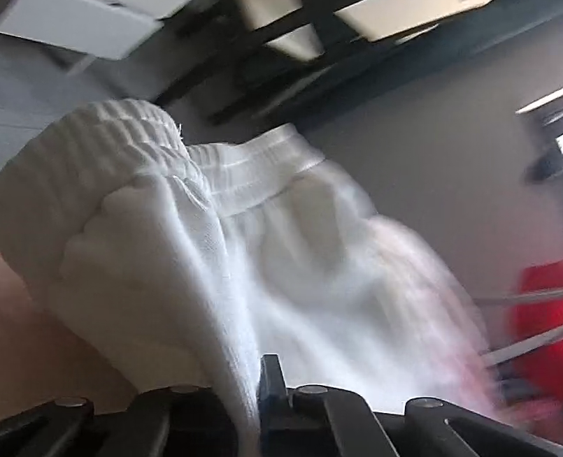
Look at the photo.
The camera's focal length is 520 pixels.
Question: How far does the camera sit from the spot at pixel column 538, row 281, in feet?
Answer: 4.4

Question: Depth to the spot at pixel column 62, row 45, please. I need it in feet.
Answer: 3.4

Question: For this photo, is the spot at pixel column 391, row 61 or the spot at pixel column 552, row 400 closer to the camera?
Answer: spot at pixel column 552, row 400

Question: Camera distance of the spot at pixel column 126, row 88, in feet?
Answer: 4.5

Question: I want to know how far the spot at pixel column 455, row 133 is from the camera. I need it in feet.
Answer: 5.7

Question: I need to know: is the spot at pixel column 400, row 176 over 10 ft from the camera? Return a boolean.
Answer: False

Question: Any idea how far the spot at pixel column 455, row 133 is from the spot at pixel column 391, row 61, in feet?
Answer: 1.1

